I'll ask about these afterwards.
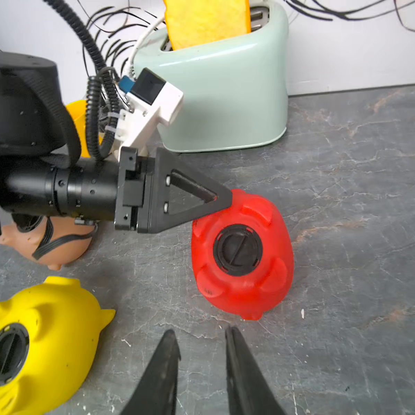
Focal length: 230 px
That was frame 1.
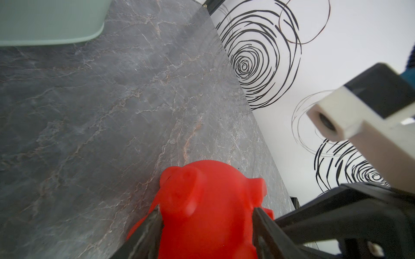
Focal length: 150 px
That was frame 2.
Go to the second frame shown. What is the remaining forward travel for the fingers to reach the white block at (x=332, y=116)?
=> The white block at (x=332, y=116) is 1.3 inches ahead.
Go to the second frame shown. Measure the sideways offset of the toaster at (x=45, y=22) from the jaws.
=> 4.4 inches to the left, approximately.
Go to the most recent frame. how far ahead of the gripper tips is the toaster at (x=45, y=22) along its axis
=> Close to 2.4 inches.
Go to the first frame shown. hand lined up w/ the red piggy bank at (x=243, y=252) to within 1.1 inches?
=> nope
